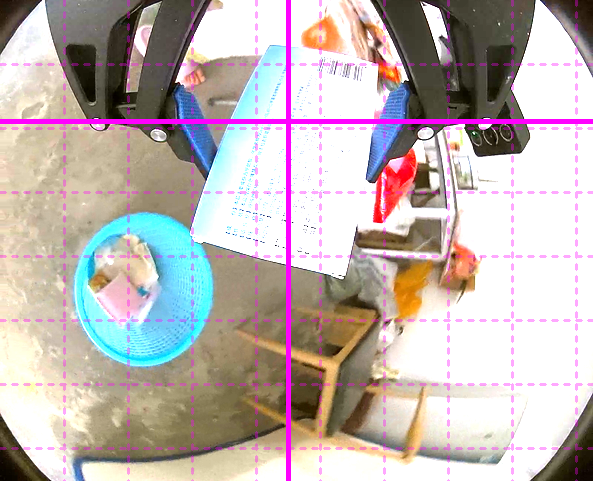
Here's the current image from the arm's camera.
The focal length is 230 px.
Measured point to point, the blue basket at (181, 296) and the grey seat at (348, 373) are forty-six centimetres apart.
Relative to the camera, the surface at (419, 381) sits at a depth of one hundred forty-five centimetres.
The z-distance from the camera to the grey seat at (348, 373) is fifty-two centimetres.
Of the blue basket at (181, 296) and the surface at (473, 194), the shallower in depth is the blue basket at (181, 296).
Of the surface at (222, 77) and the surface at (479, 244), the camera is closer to the surface at (222, 77).
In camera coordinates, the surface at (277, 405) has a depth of ninety-three centimetres.
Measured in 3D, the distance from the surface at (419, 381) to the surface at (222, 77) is two hundred thirty-nine centimetres.
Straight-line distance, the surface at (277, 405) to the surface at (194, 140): one hundred twenty-two centimetres.
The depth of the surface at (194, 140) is eight centimetres.
